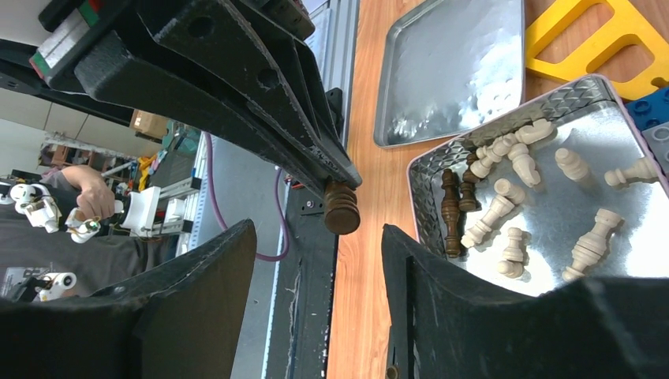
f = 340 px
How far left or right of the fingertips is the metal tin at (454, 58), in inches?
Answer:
5.7 right
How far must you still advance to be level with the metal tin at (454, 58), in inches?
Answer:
10.8
